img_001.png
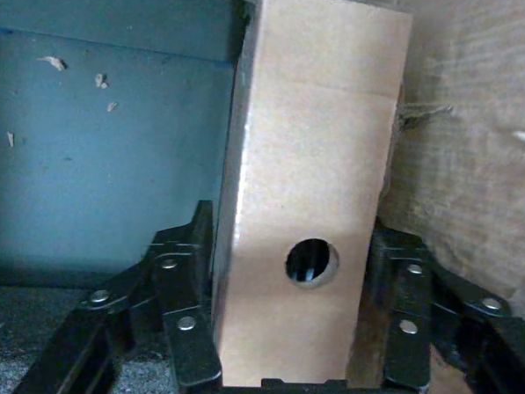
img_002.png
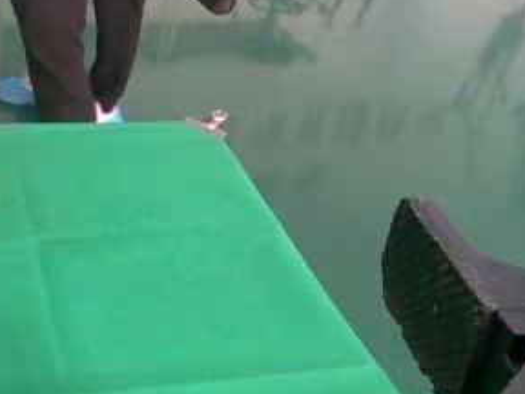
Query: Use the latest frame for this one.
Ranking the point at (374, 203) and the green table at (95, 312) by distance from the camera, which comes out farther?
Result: the point at (374, 203)
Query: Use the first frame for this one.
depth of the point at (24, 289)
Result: 274 mm
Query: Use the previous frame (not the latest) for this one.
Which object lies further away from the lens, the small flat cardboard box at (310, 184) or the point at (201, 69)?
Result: the point at (201, 69)
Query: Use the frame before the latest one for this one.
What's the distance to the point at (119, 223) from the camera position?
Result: 289 mm
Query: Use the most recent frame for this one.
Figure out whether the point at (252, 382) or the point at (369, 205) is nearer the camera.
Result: the point at (252, 382)
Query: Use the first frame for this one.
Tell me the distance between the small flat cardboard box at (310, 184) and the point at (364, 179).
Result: 18 mm
